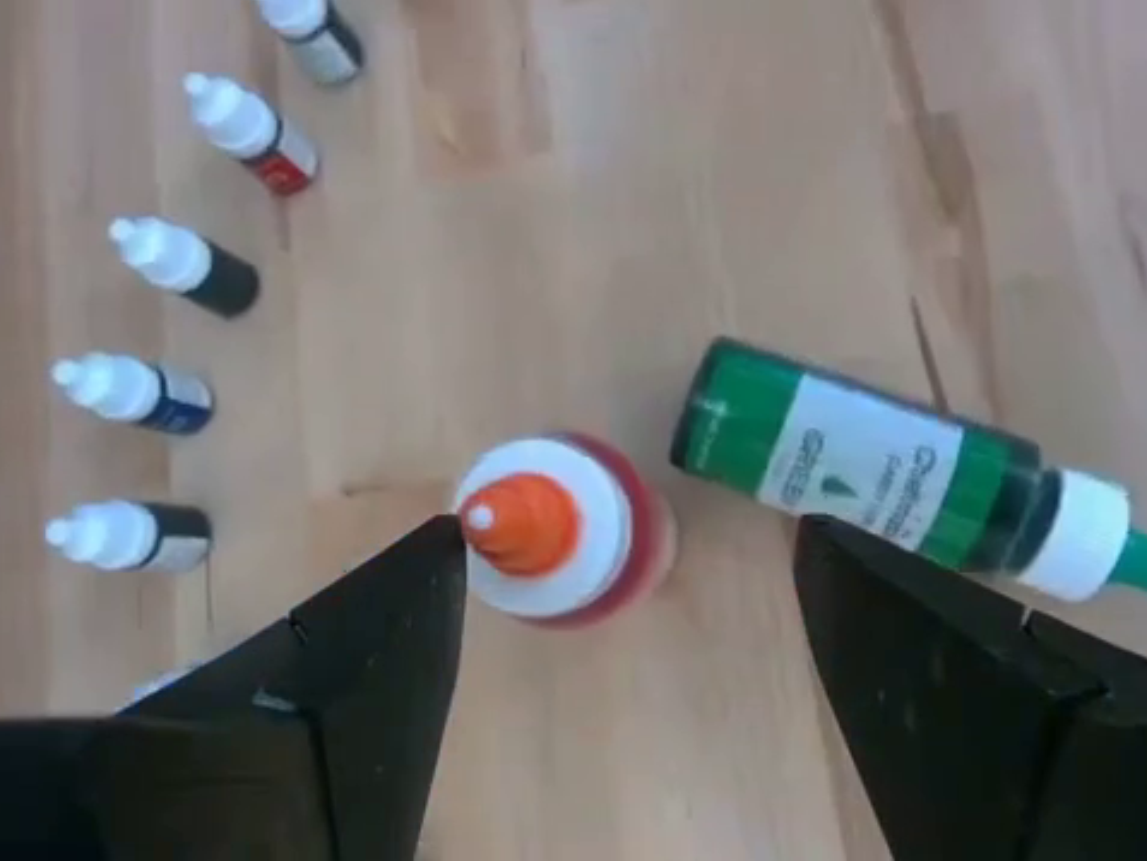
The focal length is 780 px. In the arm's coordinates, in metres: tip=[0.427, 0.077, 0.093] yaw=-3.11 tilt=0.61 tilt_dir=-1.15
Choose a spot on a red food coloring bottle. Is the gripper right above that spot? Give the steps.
Red food coloring bottle: at (573, 554)
Where the gripper would land: (714, 572)
Offset right in the picture ≈ -0.012 m
Offset up in the picture ≈ 0.001 m
Picture right, in the arm's axes = (cos(yaw), sin(yaw)) = (cos(-3.11), sin(-3.11)) = (-1.000, -0.032)
Picture up, in the arm's axes = (-sin(yaw), cos(yaw)) = (0.032, -1.000)
Move = offset right · picture right + offset up · picture up = -0.012 · (-1.000, -0.032) + 0.001 · (0.032, -1.000) = (0.012, -0.001) m
Goal = tip + move = (0.427, 0.077) + (0.012, -0.001) = (0.439, 0.076) m
Length of the move = √(0.012² + (-0.001)²) = 0.012 m
Lined up (within 0.02 m)? 0.012 < 0.02, so yes
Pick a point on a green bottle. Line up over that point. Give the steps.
Green bottle: at (902, 484)
Where the gripper would land: (714, 572)
Offset right in the picture ≈ 0.044 m
Offset up in the picture ≈ 0.018 m
Picture right, in the arm's axes = (cos(yaw), sin(yaw)) = (cos(-3.11), sin(-3.11)) = (-1.000, -0.032)
Picture up, in the arm's axes = (-sin(yaw), cos(yaw)) = (0.032, -1.000)
Move = offset right · picture right + offset up · picture up = 0.044 · (-1.000, -0.032) + 0.018 · (0.032, -1.000) = (-0.043, -0.019) m
Goal = tip + move = (0.427, 0.077) + (-0.043, -0.019) = (0.384, 0.058) m
Length of the move = √((-0.043)² + (-0.019)²) = 0.047 m
Lined up before the move (within 0.02 m)? 0.047 ≥ 0.02, so no
